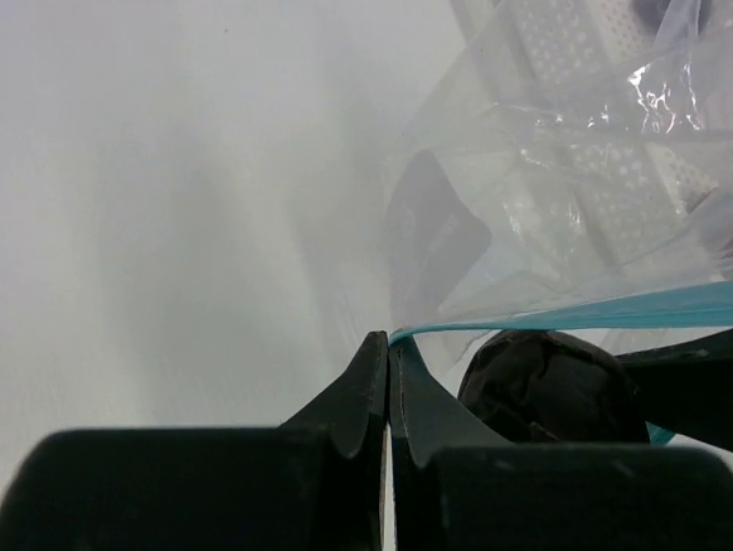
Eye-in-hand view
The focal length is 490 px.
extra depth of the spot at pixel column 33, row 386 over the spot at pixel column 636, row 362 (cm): 9.4
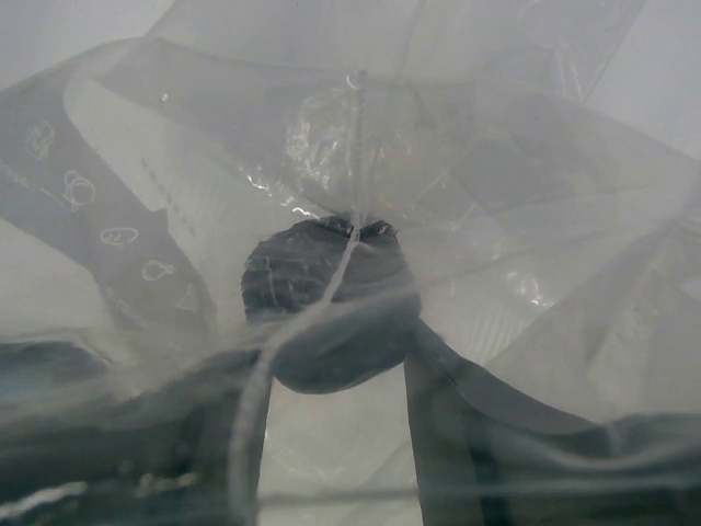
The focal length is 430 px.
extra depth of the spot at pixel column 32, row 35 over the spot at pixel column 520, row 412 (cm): 18.1
